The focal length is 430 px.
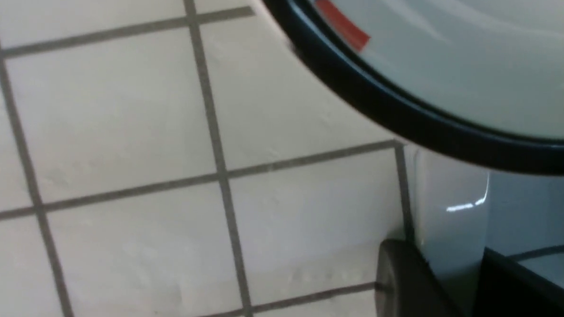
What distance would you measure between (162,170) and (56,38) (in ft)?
0.12

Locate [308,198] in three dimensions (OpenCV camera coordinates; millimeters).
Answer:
(7, 10, 109)

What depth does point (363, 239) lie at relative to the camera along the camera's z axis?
11.2cm

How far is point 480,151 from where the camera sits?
2.86 inches

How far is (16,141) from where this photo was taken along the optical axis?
10.1 cm

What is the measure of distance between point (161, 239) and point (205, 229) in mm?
11

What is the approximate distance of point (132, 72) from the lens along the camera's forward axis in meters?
0.10

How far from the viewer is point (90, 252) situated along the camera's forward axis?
0.11 m

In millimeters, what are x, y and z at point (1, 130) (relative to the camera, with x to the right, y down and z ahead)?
(-66, -7, 101)

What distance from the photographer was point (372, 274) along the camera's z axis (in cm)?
11.4

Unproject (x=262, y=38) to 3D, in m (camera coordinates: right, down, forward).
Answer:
(-0.005, -0.028, 0.101)

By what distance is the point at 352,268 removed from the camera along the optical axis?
113 millimetres

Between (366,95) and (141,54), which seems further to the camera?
(141,54)

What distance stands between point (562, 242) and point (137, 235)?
0.11 metres

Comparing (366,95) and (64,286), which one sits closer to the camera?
(366,95)

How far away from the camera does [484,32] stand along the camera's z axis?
3.52 inches

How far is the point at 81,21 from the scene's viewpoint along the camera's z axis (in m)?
0.10

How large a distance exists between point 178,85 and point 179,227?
0.116 feet

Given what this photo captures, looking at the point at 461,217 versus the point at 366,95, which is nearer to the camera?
the point at 366,95

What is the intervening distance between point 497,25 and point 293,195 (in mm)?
59

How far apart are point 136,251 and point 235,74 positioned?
0.05 m
